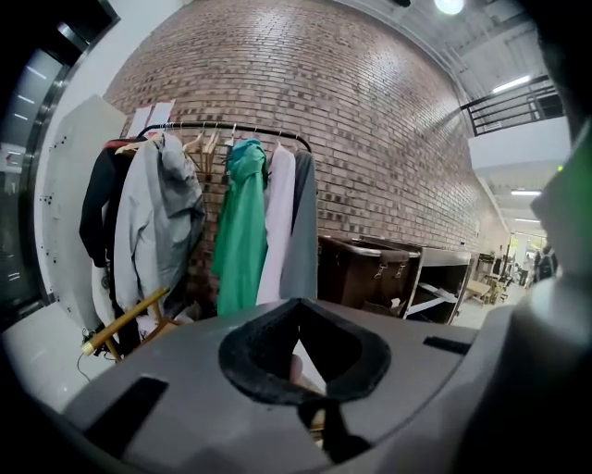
[request] Please report the distance between the lens and pixel column 267, row 125.
[reply] 749mm
[request] Can you estimate how far pixel column 222, row 193 is from pixel column 264, row 158?
[reply] 494mm
[request] What's the camera depth reading for pixel column 214, row 143?
[reply] 468mm
[request] depth from camera for pixel column 272, row 280
[reply] 404mm
[request] Estimate the camera's range to pixel column 264, row 158.
[reply] 411mm
[request] is pixel column 422, row 259 behind pixel column 411, row 239 depth-wise
[reply] No
[request] Guess how far pixel column 222, row 193 is from the lens.
[reply] 766mm
